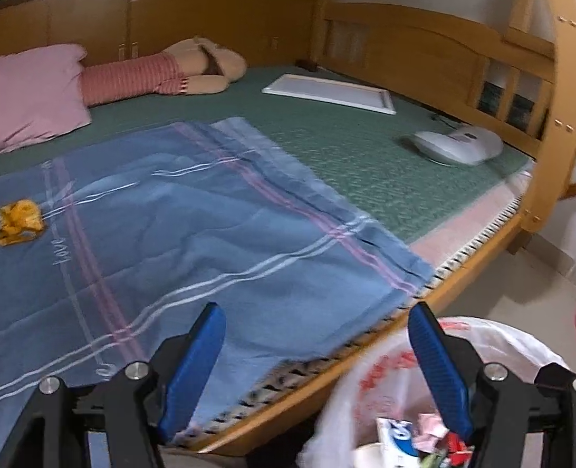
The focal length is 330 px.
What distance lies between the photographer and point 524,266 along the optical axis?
1029 mm

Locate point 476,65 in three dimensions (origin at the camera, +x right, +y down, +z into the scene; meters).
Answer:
(0.732, -0.670, 0.993)

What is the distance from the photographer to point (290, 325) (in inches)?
13.77

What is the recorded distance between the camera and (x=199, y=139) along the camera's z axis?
0.726 metres

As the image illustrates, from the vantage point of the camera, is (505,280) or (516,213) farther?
(505,280)

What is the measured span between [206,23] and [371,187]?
4.235ft

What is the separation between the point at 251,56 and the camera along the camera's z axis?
1.550 m

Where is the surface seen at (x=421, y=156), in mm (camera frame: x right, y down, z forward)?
(353, -208, 795)

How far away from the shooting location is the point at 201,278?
1.276 feet

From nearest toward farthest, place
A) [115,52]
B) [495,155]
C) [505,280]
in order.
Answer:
[495,155] < [505,280] < [115,52]

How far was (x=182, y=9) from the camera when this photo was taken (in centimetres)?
119.8

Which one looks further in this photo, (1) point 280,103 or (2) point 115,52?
(2) point 115,52

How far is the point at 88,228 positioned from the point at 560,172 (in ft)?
3.183

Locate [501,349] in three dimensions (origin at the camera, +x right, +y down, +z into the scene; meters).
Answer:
(0.224, 0.126, 0.275)

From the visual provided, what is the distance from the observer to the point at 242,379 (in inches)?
11.19

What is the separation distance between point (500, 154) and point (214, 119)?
0.917 m

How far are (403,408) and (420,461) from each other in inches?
3.13

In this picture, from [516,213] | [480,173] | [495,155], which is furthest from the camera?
[495,155]

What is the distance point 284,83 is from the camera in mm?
1274

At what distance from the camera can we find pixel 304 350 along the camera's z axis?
1.076 feet

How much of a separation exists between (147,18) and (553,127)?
5.187 ft

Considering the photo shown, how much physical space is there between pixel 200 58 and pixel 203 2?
18.14 inches

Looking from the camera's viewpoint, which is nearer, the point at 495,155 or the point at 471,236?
the point at 471,236
